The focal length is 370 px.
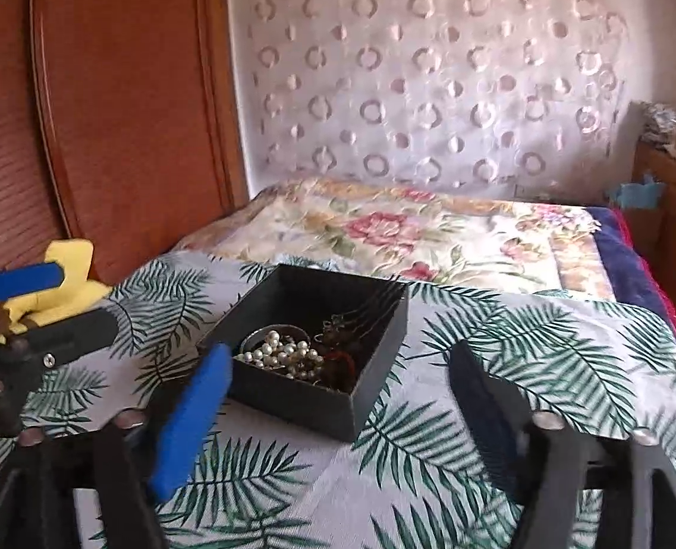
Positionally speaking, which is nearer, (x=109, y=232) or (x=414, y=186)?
(x=109, y=232)

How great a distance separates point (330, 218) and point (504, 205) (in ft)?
2.204

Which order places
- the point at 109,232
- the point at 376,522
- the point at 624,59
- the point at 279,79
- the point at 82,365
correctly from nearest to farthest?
the point at 376,522 < the point at 82,365 < the point at 109,232 < the point at 624,59 < the point at 279,79

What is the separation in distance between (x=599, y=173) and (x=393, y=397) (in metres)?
2.079

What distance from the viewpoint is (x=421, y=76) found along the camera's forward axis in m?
1.763

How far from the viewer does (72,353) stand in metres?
0.117

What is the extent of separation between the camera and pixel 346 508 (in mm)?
195

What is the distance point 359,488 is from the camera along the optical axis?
0.206 m

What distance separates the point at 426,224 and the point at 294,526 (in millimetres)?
1120

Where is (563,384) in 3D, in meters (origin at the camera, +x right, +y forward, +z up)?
(0.185, 0.252, -0.093)

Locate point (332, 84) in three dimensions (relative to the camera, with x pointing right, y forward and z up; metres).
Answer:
(-0.035, 1.942, 1.112)

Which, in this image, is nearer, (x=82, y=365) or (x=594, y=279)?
(x=82, y=365)

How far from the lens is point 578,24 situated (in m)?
1.274

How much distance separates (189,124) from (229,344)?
1.144 m

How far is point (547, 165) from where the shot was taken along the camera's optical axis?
1.746 m

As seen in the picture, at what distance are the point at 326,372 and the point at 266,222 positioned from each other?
97.6 centimetres

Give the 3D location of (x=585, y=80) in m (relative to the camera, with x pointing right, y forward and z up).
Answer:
(1.335, 1.420, 1.014)

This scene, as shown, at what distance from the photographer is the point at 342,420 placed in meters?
0.224

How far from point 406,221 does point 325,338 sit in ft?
3.255

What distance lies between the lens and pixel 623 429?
19.8 cm

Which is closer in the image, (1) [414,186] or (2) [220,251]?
(2) [220,251]

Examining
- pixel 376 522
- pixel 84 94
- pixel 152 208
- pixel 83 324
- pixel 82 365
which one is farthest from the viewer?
pixel 152 208

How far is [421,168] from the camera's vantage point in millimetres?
2037
